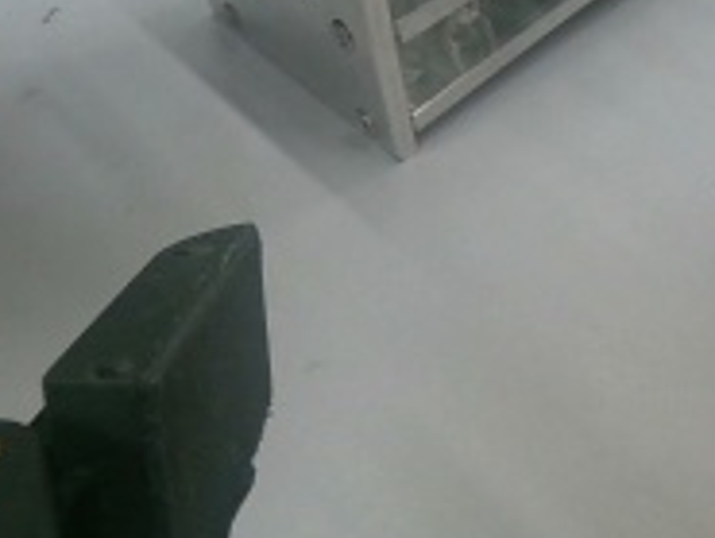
<question>Please tell me the depth of the point at (210, 311) as seen from the camera.</question>
<answer>The picture puts the point at (210, 311) at a depth of 9 centimeters.</answer>
<question>Find how much deeper the point at (639, 195) is than the point at (160, 334) in this image.</question>
<answer>Relative to the camera, the point at (639, 195) is deeper than the point at (160, 334) by 13 centimeters.</answer>
<question>Depth comparison between the point at (17, 400) and the point at (314, 106): which is farther?</question>
<answer>Of the point at (17, 400) and the point at (314, 106), the one with the larger depth is the point at (314, 106).</answer>
<question>Say the depth of the point at (372, 114).</question>
<answer>The point at (372, 114) is at a depth of 23 centimeters.</answer>
<question>Work out how far the point at (369, 481) is from the camera's viewpoint.</question>
<answer>The z-distance from the camera to the point at (369, 481) is 18 centimeters.</answer>
